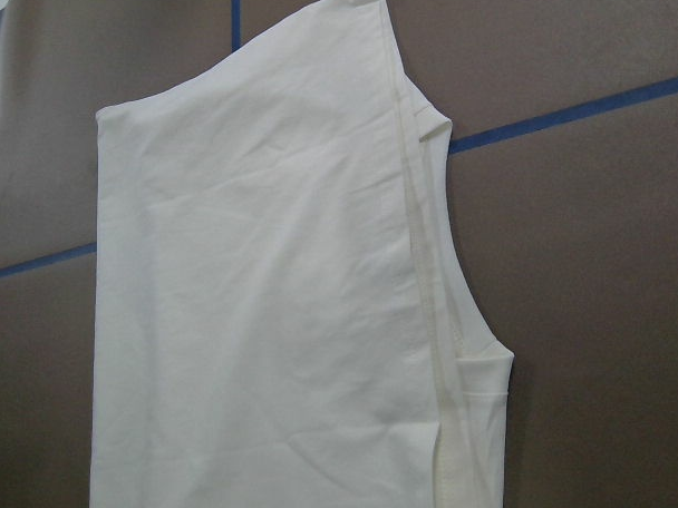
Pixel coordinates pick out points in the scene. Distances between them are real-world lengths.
The vector from the point at (275,489) to the point at (415,323) has a length of one hundred forty-five millimetres.
From the viewpoint of this photo, the point at (415,323) is three hundred thirty-one millimetres away.
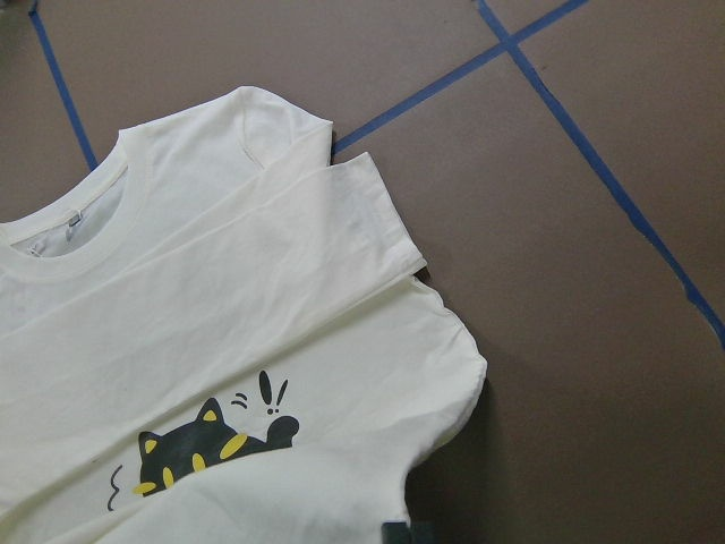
The vector from the point at (466,217) to the point at (613,252) has a length of one hundred fifteen millimetres.
From the viewpoint of this photo, the point at (470,94) is four hundred fifty-four millimetres away.
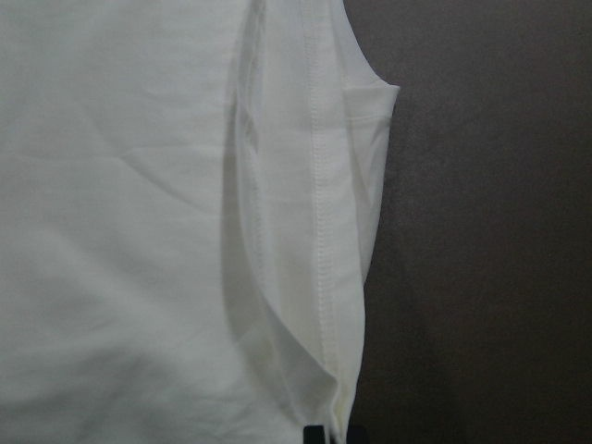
The vector from the point at (438,134) to the point at (192,185) has a length of one hundred thirty-nine millimetres.
From the viewpoint of this photo, the point at (165,237) is two hundred thirteen millimetres away.
